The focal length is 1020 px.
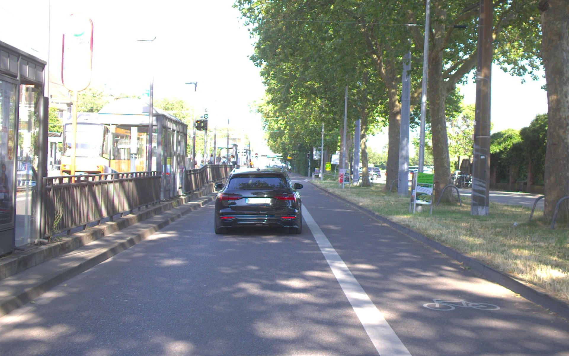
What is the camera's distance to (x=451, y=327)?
9373 millimetres

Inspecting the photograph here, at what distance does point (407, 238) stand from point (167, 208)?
8951 millimetres

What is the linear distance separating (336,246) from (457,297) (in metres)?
6.94

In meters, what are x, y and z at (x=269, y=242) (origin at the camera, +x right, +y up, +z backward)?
(-0.25, -1.31, -19.50)

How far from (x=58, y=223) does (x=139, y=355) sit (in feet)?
23.6

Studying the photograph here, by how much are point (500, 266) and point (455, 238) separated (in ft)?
15.1

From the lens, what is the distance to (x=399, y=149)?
52038 millimetres

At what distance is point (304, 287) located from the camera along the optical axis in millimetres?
12446

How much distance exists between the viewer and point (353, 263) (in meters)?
15.4

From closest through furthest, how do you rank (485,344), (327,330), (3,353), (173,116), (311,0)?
(3,353) < (485,344) < (327,330) < (173,116) < (311,0)

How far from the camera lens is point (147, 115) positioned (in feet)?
95.8

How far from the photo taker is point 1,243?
11.8 m

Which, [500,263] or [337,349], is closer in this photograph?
[337,349]

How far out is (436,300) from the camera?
37.1 ft

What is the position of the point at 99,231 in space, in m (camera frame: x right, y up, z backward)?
(-3.13, -0.97, -17.40)

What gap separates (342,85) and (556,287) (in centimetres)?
5649

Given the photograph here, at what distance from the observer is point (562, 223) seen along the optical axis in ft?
71.2

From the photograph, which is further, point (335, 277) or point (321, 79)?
point (321, 79)

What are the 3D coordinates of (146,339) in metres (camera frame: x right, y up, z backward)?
(-1.18, -1.42, -8.78)

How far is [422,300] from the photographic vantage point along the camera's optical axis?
1125 centimetres

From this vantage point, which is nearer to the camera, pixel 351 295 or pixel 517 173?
pixel 351 295

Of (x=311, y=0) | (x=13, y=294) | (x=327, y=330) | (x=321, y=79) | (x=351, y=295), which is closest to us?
(x=327, y=330)

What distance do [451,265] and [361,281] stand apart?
8.07 ft
